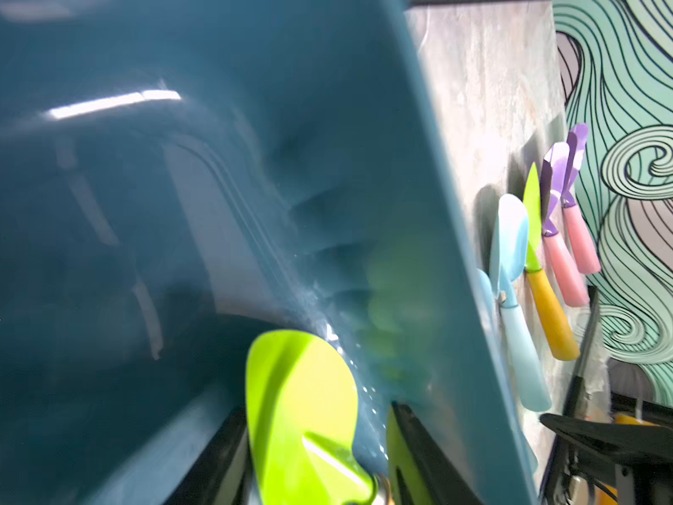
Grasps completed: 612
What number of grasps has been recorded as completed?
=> A total of 612 grasps has been recorded as completed.
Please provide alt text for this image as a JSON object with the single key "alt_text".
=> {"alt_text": "A gripper's view of a glossy green utensil in a blue container, with a row of colourful utensils lying outside it."}
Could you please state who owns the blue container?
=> The photo does not indicate who owns the blue container, so I cannot tell.
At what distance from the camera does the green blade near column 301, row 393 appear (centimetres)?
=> The camera is 10.9 cm from the green blade near column 301, row 393.
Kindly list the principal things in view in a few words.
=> Blue container, green utensil, black gripper fingers, colourful utensils, swirl-patterned surface
